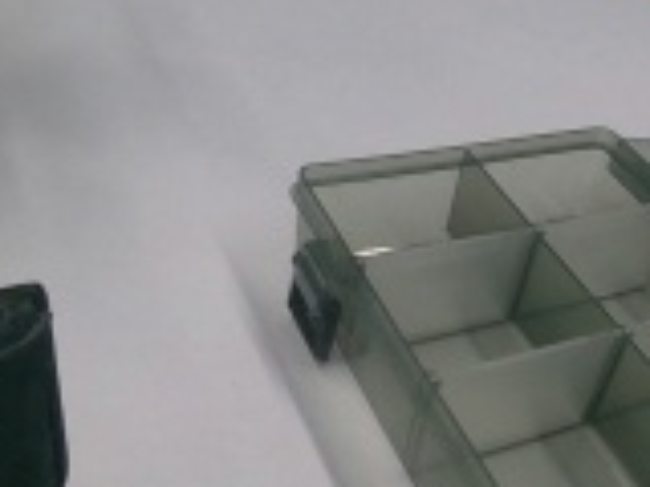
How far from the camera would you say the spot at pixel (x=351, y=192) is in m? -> 0.300 m
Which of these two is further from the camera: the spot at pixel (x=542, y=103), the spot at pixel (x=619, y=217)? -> The spot at pixel (x=542, y=103)
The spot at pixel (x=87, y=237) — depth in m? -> 0.318 m
